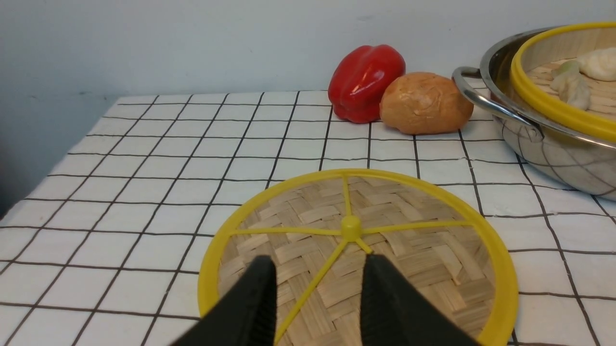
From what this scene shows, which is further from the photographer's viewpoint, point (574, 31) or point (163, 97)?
point (163, 97)

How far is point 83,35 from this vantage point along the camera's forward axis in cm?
56.3

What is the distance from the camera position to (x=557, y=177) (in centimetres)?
38.2

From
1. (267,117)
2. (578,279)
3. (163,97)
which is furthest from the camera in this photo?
(163,97)

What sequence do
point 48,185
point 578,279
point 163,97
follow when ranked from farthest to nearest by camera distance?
point 163,97
point 48,185
point 578,279

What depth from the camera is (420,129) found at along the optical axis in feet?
1.497

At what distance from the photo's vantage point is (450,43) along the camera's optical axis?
534 millimetres

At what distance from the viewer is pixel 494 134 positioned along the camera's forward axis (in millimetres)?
457

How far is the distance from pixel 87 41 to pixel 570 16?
0.593m

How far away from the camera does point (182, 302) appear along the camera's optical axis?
0.309 m

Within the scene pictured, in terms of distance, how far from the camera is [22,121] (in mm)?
660

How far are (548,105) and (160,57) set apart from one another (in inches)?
18.09

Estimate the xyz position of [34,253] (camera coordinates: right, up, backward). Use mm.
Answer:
(-228, -62, -361)

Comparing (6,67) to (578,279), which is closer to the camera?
(578,279)

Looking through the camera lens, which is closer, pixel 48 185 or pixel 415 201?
pixel 415 201

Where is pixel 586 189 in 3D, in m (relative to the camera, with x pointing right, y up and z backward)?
(0.231, -0.009, -0.364)

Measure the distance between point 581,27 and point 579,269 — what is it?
0.298 meters

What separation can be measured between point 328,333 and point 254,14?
408 mm

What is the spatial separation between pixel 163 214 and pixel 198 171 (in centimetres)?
6.9

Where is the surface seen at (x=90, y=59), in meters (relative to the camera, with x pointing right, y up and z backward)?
(-0.294, 0.159, -0.585)

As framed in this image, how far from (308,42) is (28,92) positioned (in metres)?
0.411

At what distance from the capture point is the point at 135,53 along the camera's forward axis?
57.4cm

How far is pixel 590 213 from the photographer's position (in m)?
0.349
